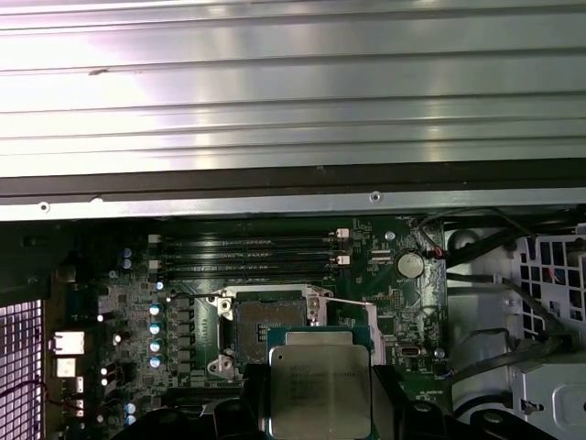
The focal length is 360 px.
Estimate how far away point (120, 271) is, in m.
0.299
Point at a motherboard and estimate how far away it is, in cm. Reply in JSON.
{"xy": [181, 297], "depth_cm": 29.3}
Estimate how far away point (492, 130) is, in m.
0.318
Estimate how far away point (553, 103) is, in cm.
31.6
